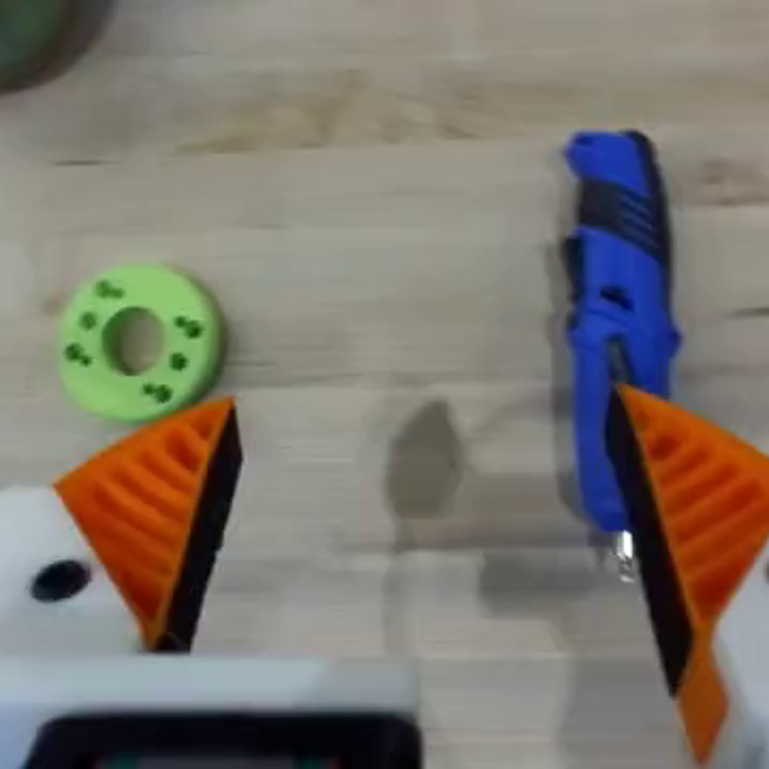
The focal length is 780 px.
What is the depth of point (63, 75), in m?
0.47
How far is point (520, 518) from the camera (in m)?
0.42
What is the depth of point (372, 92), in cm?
44.9
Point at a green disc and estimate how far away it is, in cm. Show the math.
Position in the image: (142, 396)
Opposite edges: (60, 342), (223, 342)
Size in pixels = 223 − 60 = 163 px
Physical size ≈ 9.1 cm
Depth = focal length × physical size / size in pixels = 780 × 9.1 / 163 = 43.5 cm
